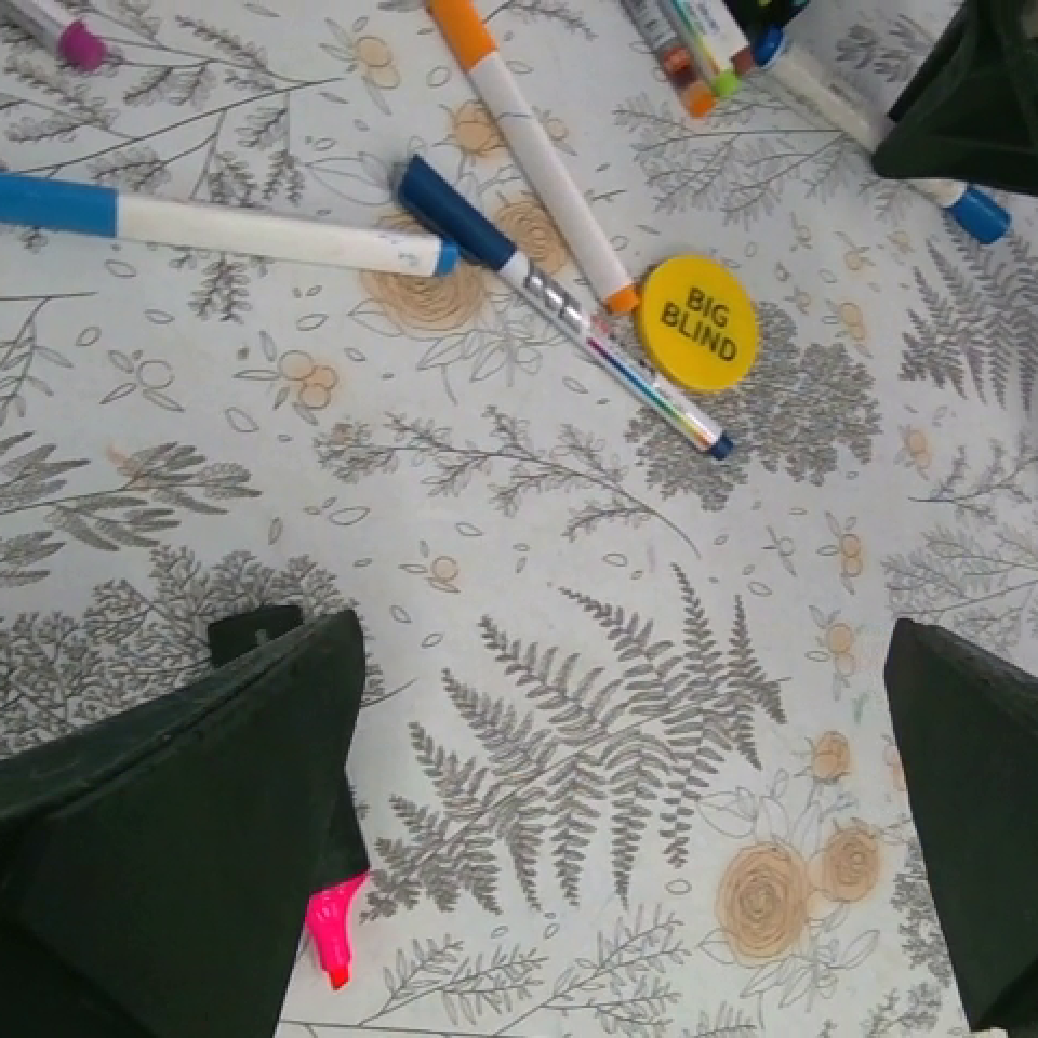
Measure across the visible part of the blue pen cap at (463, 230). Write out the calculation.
Physical span ≈ 3.9 cm
Endpoints: (403, 174), (502, 265)
Span in the image = √((502 - 403)² + (265 - 174)²) = 134 px
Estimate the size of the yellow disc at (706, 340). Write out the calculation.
Physical span ≈ 5.0 cm
Endpoints: (660, 264), (734, 384)
Span in the image = √((734 - 660)² + (384 - 264)²) = 141 px
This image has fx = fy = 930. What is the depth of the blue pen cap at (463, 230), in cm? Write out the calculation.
Depth = focal length · physical span / span in the image = 930 · 3.9 / 134 = 27.1 cm
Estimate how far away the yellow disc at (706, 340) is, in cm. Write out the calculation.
Depth = focal length · physical span / span in the image = 930 · 5.0 / 141 = 33.0 cm
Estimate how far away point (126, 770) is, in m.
0.084
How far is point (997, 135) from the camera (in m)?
0.350
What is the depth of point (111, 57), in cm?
25.1
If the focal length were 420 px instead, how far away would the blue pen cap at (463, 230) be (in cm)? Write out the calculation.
Depth = focal length · physical span / span in the image = 420 · 3.9 / 134 = 12.2 cm
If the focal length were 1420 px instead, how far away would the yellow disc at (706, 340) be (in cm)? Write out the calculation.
Depth = focal length · physical span / span in the image = 1420 · 5.0 / 141 = 50.4 cm
